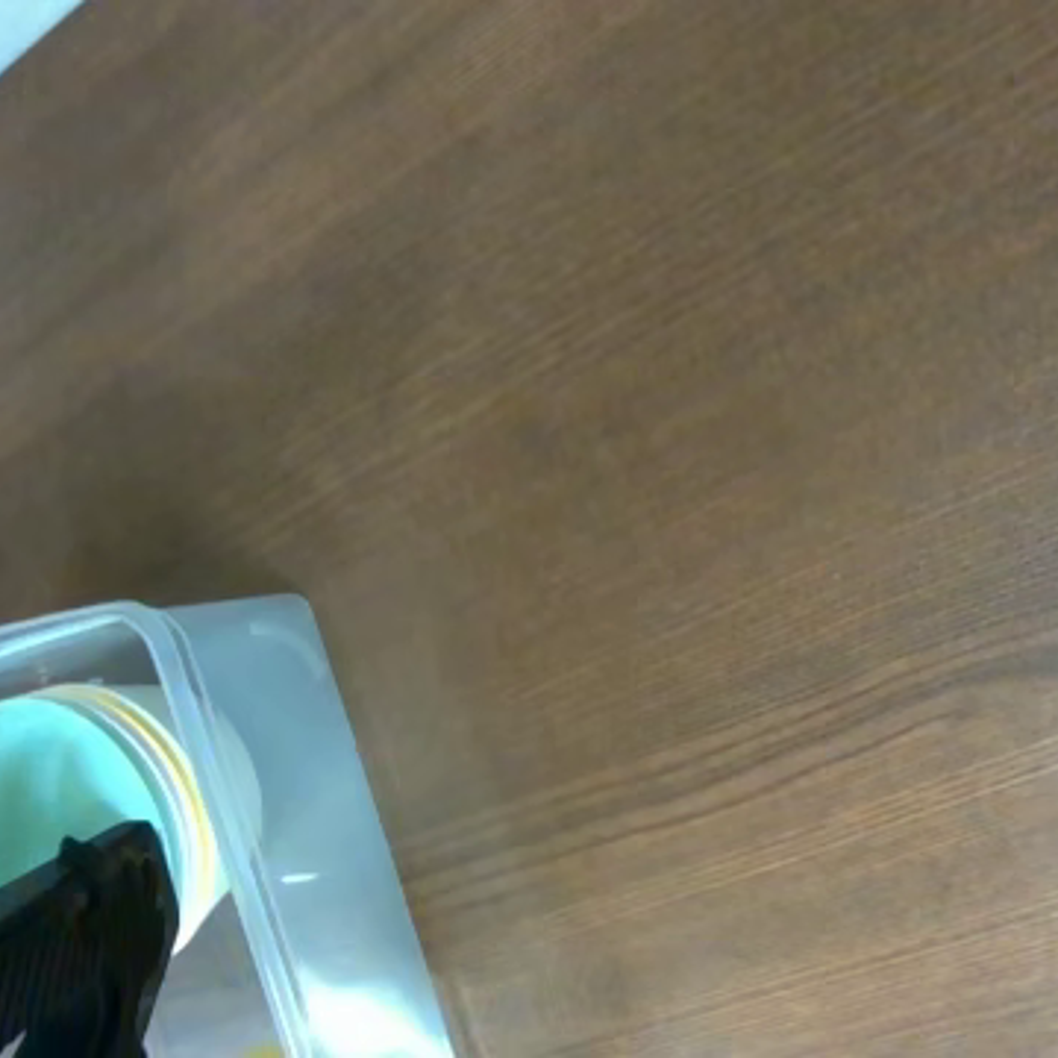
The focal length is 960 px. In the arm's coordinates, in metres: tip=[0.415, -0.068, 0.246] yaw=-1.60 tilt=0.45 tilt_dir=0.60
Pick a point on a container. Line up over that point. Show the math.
Container: pixel (301, 971)
Where the gripper would land: (833, 577)
Offset right in the image ≈ -0.166 m
Offset up in the image ≈ -0.129 m
Image right, in the arm's axes = (cos(yaw), sin(yaw)) = (cos(-1.60), sin(-1.60)) = (-0.029, -1.000)
Image up, in the arm's axes = (-sin(yaw), cos(yaw)) = (1.000, -0.029)
Move = offset right * image right + offset up * image up = -0.166 * (-0.029, -1.000) + (-0.129) * (1.000, -0.029) = (-0.124, 0.170) m
New position = tip + move = (0.415, -0.068) + (-0.124, 0.170) = (0.291, 0.102) m
Length of the move = sqrt((-0.124)^2 + 0.170^2) = 0.210 m
Lined up before the move (within 0.02 m)? 0.210 >= 0.02, so no
